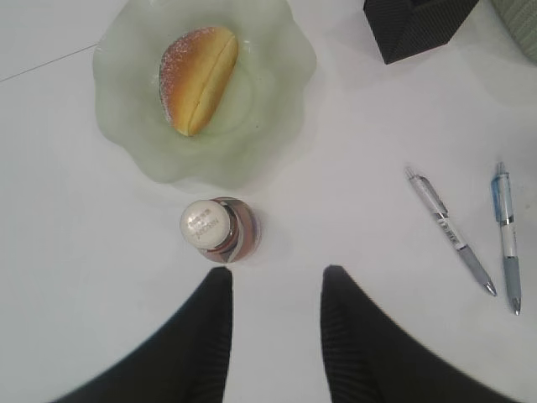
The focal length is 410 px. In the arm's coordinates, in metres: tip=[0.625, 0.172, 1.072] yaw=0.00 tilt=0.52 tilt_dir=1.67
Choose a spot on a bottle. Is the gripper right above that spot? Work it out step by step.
Bottle: at (221, 226)
Going straight down, the gripper lands at: (288, 264)
Error right in the image ~ -0.042 m
Error up in the image ~ 0.029 m
Image right, in the arm's axes = (cos(yaw), sin(yaw)) = (cos(0.00), sin(0.00)) = (1.000, 0.000)
Image up, in the arm's axes = (-sin(yaw), cos(yaw)) = (0.000, 1.000)
Move = error right * image right + error up * image up = -0.042 * (1.000, 0.000) + 0.029 * (0.000, 1.000) = (-0.042, 0.029) m
Goal = tip + move = (0.625, 0.172) + (-0.042, 0.029) = (0.583, 0.201) m
Length of the move = sqrt((-0.042)**2 + 0.029**2) = 0.051 m
Lined up (within 0.02 m)? 0.051 >= 0.02, so no
